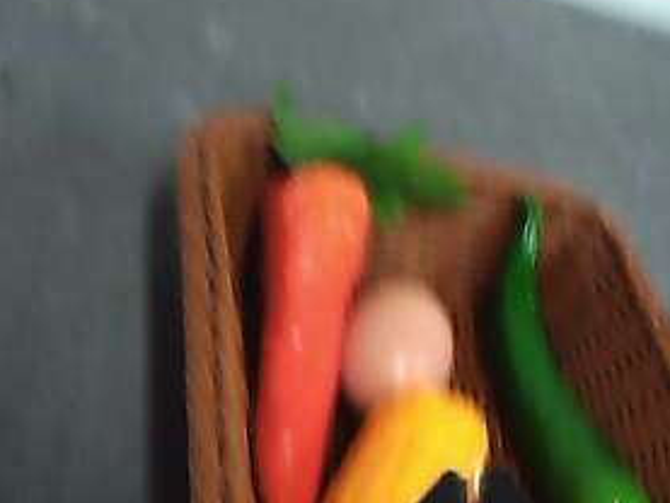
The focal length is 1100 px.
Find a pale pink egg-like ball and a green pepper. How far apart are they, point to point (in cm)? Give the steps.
Pale pink egg-like ball: pixel (397, 342), depth ≈ 39.3 cm
Green pepper: pixel (562, 426), depth ≈ 41.6 cm
Difference across the image ≈ 7.0 cm
Depth difference = 41.6 − 39.3 = 2.3 cm
Straight-line distance = √(difference across the image² + depth difference²) = √(7.0² + 2.3²) = 7.4 cm
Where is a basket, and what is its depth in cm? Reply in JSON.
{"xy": [221, 453], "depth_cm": 30.7}
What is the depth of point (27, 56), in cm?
50.3
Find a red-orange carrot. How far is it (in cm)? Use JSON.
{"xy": [305, 342], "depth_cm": 37.6}
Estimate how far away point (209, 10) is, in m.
0.60
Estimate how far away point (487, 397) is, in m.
0.45
